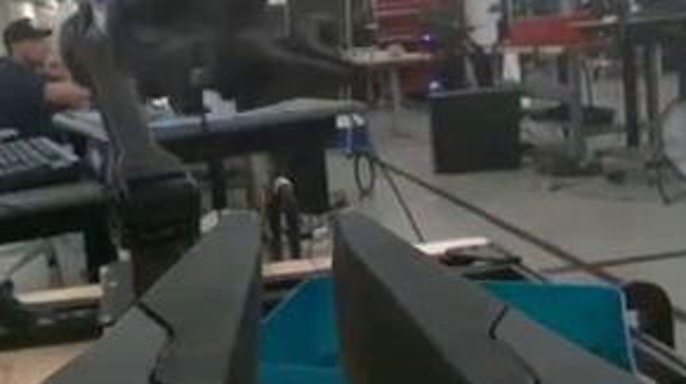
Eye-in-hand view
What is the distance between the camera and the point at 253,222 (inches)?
~3.9 in
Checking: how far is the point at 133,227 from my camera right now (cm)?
~72.1 cm
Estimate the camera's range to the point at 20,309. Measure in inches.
~29.3 in
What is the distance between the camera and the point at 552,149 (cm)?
~466.4 cm
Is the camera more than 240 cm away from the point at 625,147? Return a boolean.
True
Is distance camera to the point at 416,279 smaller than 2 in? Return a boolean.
False
